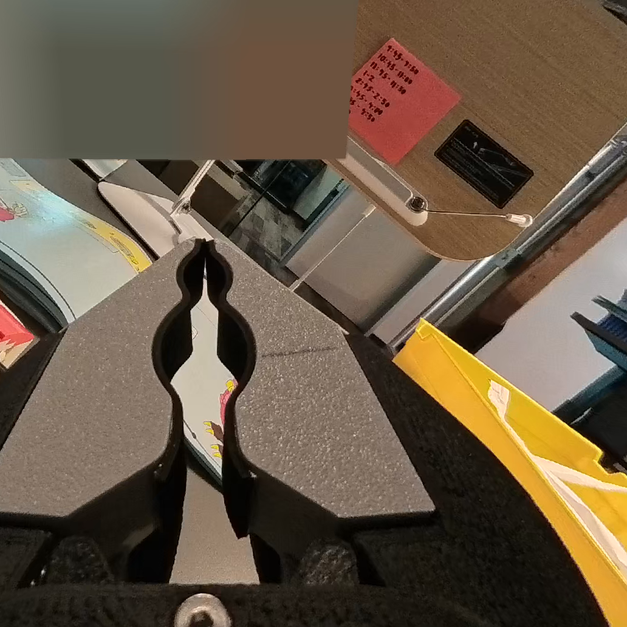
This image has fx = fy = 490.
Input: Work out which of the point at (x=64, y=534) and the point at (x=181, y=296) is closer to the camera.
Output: point at (x=64, y=534)
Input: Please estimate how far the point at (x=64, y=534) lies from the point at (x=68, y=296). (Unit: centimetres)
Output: 19.0
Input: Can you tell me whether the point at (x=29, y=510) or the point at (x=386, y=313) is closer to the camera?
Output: point at (x=29, y=510)
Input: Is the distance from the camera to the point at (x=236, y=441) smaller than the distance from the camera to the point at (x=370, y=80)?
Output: Yes.
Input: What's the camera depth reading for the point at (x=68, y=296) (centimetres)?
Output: 22.2
